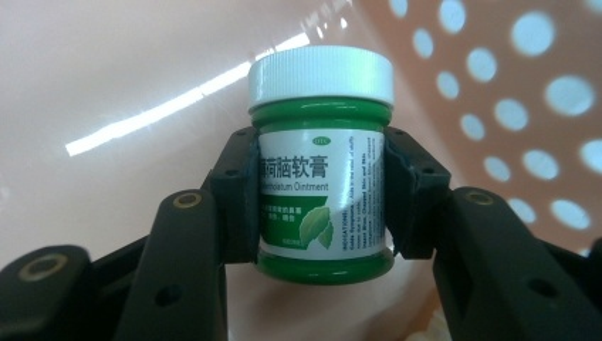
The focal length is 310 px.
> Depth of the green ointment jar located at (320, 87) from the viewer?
around 7.5 centimeters
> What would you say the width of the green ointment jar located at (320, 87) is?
around 3.4 centimeters
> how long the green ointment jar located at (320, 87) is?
around 5.9 centimeters
